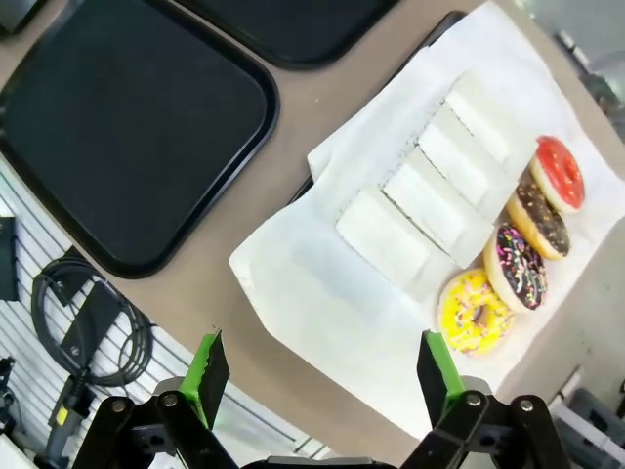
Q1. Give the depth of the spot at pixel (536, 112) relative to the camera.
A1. ~333 millimetres

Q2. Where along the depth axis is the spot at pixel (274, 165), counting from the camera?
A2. ~345 millimetres

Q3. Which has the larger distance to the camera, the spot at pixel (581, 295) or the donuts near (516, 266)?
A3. the spot at pixel (581, 295)

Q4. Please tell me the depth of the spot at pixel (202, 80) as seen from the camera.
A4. ~331 millimetres

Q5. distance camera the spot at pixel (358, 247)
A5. ~322 millimetres

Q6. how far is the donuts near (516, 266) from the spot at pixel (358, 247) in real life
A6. ~153 millimetres

